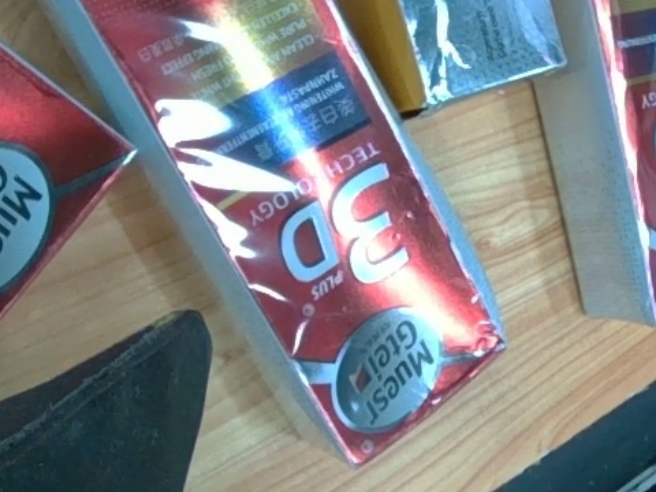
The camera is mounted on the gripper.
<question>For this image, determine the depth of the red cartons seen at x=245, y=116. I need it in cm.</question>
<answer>21.9 centimeters or so.</answer>
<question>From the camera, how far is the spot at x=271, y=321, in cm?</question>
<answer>Roughly 22.1 centimeters from the viewpoint.</answer>
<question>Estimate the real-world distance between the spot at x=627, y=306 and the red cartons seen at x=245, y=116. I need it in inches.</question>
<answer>The distance is about 5.3 inches.</answer>
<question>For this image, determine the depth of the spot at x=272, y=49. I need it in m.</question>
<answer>Around 0.221 meters.</answer>
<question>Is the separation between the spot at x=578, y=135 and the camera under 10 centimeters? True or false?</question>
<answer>false</answer>
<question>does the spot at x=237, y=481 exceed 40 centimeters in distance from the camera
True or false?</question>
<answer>false</answer>
